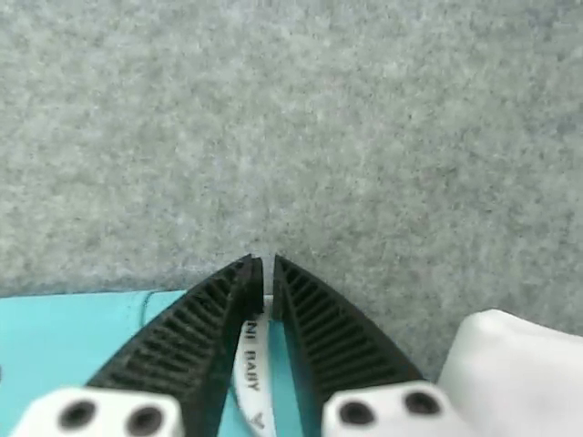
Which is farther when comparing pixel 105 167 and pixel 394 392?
pixel 105 167

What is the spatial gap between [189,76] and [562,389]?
165mm

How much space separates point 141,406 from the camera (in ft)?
0.240

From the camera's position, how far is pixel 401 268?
5.80 inches

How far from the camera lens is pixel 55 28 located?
149mm

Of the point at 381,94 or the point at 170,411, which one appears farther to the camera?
the point at 381,94

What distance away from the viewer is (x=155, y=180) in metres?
0.148

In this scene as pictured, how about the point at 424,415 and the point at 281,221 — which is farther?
the point at 281,221

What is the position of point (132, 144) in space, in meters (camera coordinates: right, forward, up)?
(-0.060, 0.149, 0.027)

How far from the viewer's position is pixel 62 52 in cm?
14.9

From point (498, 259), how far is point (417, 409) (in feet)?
0.288

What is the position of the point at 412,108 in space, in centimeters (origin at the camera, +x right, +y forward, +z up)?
(4.1, 14.8, 4.0)

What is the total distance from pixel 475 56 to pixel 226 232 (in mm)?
110

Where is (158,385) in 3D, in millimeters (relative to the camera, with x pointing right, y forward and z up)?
(-28, 83, -33)

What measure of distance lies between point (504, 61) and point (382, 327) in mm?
105

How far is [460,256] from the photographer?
0.147m

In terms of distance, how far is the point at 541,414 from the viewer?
13.3 cm

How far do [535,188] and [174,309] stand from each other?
12.8 centimetres

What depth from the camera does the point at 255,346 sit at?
135 millimetres

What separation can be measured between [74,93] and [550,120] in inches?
6.76

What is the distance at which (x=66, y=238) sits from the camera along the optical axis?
0.148 metres
